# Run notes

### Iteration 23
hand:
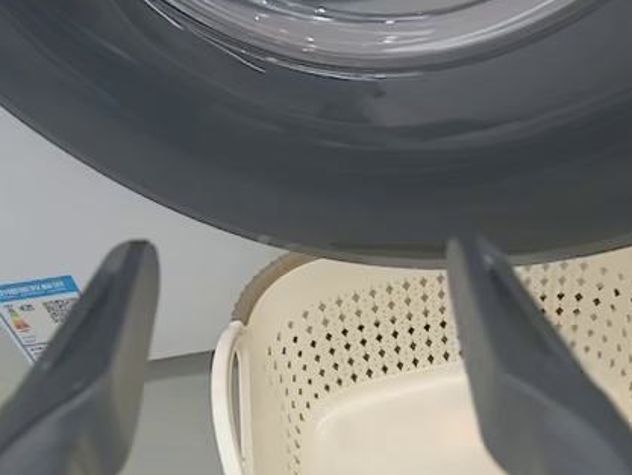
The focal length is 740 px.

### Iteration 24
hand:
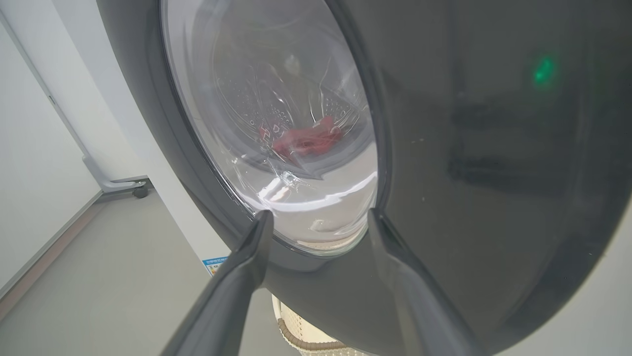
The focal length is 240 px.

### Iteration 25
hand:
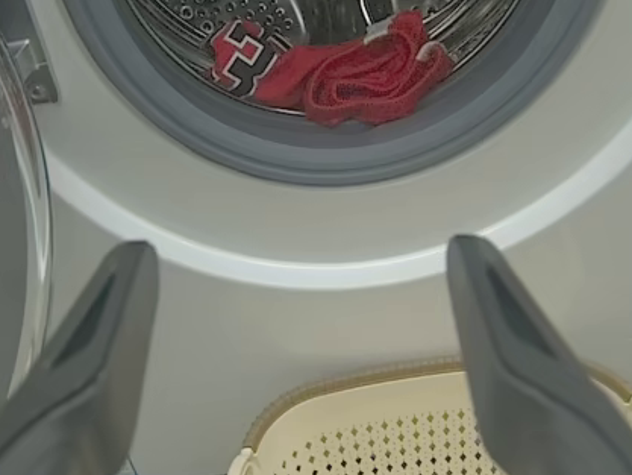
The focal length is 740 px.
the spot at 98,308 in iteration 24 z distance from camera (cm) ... 52.5
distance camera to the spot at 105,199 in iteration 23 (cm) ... 45.4
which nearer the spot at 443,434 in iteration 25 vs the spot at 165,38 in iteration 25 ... spot at 165,38 in iteration 25
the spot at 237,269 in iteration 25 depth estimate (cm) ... 51.7
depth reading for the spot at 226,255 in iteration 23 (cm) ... 48.5
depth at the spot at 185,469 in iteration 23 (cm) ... 52.1
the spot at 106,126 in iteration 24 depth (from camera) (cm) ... 90.5
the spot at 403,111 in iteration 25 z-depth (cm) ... 51.6
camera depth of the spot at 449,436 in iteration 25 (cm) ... 59.2
